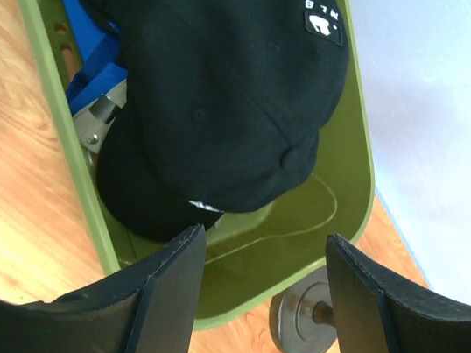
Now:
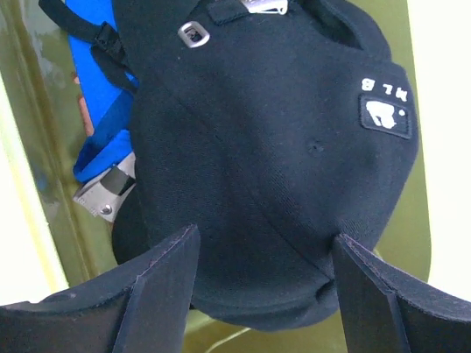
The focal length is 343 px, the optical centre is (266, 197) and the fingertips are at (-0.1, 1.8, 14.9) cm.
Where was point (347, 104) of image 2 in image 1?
[295, 15]
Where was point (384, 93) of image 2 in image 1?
[322, 11]
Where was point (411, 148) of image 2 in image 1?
[344, 52]
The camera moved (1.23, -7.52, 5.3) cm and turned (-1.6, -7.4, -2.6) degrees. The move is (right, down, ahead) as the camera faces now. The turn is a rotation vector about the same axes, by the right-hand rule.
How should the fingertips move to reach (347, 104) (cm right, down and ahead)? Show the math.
In image 1: (295, 15)
Lens distortion: small
Corrected for the turn = (295, 15) rotated by (1.6, 7.4, 2.6) degrees = (350, 1)
Parallax in y = 1 - 104 = -103 px
Pixels from centre = 1 - 197 = -196 px
Depth = (focal length * move down - pixels from centre * move ahead) / parallax = (343 * (-7.52) - (-196) * 5.3) / (-103) = (-2579.36 - (-1038.8)) / (-103) = -1540.56 / (-103) = 15.0 cm
Right of the camera = (x - centre x) * depth / focal length = (347 - 266) * 15.0 / 343 = 3.5 cm
Down from the camera = (y - centre y) * depth / focal length = (104 - 197) * 15.0 / 343 = -4.1 cm
From the fingertips = (right, down, depth) - fingertips = (3.5, -4.1, 15.0) - (-0.1, 1.8, 14.9) = (3.6, -5.9, 0.1) cm
Is that point where the fingertips would close? no
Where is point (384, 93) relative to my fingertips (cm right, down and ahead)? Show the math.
In image 1: (322, 11)
Lens distortion: small
Corrected for the turn = (322, 11) rotated by (1.6, 7.4, 2.6) degrees = (379, -4)
Parallax in y = -4 - 93 = -97 px
Pixels from centre = -4 - 197 = -201 px
Depth = (focal length * move down - pixels from centre * move ahead) / parallax = (343 * (-7.52) - (-201) * 5.3) / (-97) = (-2579.36 - (-1065.3)) / (-97) = -1514.06 / (-97) = 15.6 cm
Right of the camera = (x - centre x) * depth / focal length = (384 - 266) * 15.6 / 343 = 5.4 cm
Down from the camera = (y - centre y) * depth / focal length = (93 - 197) * 15.6 / 343 = -4.7 cm
From the fingertips = (right, down, depth) - fingertips = (5.4, -4.7, 15.6) - (-0.1, 1.8, 14.9) = (5.5, -6.5, 0.7) cm
Is that point where the fingertips would close? no
